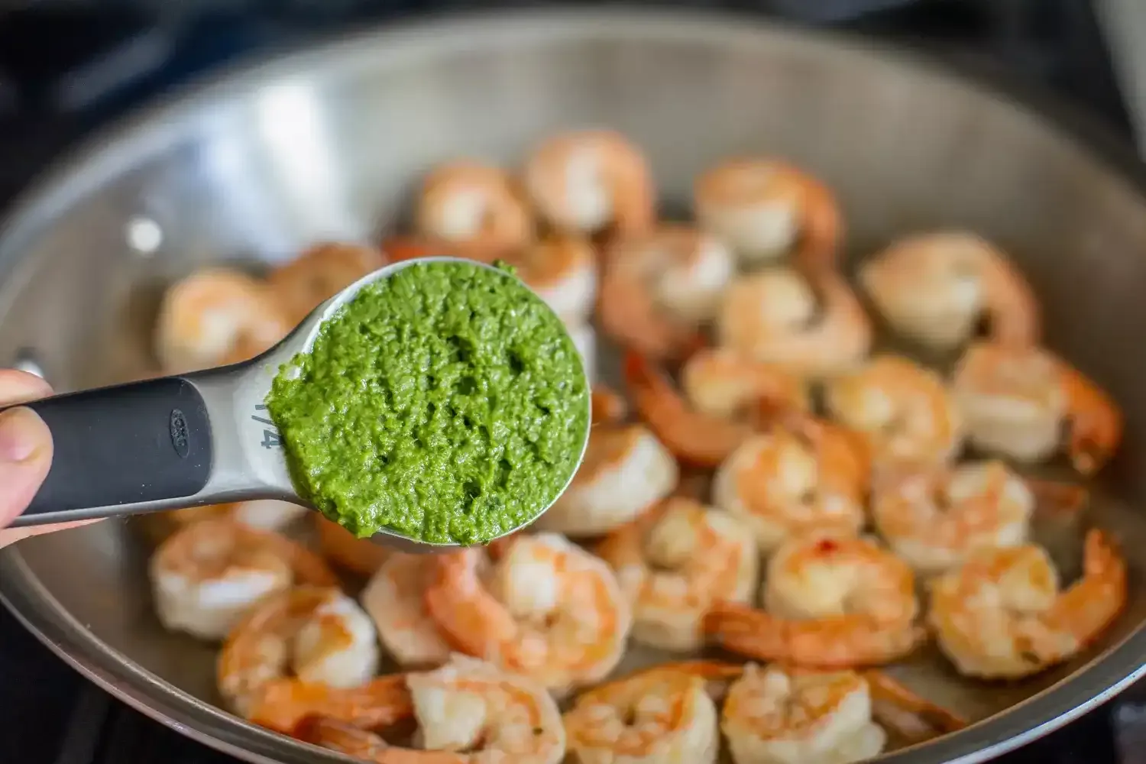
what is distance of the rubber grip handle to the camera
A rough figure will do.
about 0.30 meters
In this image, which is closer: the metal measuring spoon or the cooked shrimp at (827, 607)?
the metal measuring spoon
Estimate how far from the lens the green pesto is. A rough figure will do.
about 0.33 meters
